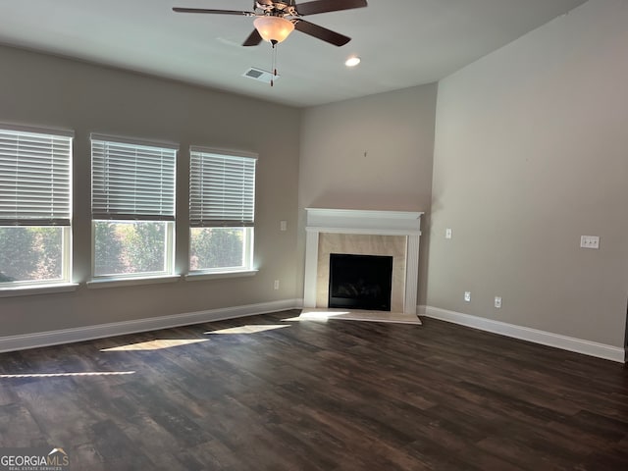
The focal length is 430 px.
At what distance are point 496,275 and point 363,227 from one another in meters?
1.78

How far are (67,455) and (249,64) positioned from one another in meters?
3.76

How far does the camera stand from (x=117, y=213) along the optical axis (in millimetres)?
4605

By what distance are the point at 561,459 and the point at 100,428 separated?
2.78 m

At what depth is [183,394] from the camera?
3.21 m

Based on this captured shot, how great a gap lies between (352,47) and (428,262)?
116 inches

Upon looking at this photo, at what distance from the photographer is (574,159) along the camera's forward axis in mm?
4402

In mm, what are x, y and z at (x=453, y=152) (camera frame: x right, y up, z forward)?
(1795, 1064, 5488)

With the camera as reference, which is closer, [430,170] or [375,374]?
[375,374]

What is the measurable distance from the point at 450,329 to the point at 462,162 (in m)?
2.08

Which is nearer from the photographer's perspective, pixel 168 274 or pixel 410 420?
pixel 410 420

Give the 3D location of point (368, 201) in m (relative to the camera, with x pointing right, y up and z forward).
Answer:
(0.76, 0.47, 5.96)

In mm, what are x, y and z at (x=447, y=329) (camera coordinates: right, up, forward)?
(1625, -1137, 5188)

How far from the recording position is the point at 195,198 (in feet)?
17.1

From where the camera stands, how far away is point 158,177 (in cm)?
492

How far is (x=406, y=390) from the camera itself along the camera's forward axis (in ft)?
11.1

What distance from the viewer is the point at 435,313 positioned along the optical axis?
571cm

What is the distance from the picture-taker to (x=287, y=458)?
7.89 feet

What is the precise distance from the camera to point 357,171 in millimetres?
5992

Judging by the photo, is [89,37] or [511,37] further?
[511,37]

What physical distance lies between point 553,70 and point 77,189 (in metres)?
5.10

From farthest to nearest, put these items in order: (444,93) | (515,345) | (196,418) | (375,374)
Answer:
(444,93), (515,345), (375,374), (196,418)

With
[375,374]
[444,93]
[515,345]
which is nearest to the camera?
[375,374]
